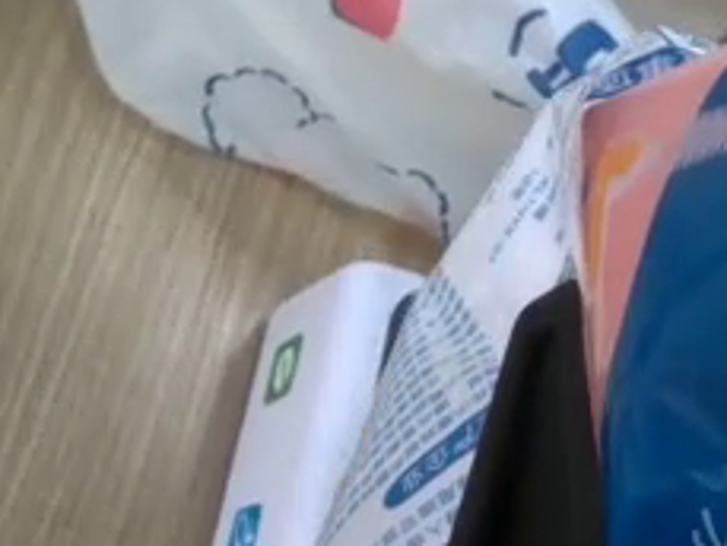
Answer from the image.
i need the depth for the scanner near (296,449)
Roughly 230mm.

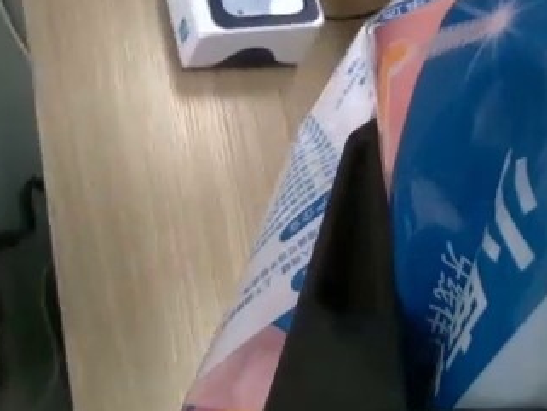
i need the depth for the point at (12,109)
Roughly 1125mm.

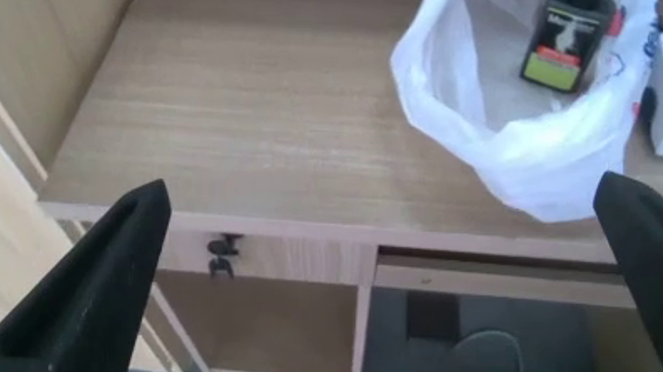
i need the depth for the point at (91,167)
Roughly 527mm.

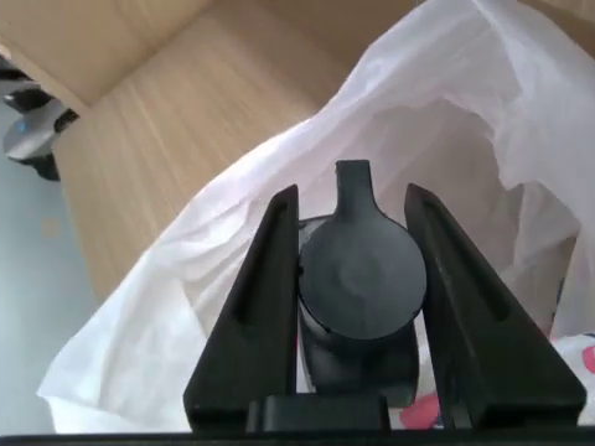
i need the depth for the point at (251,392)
Roughly 67mm.

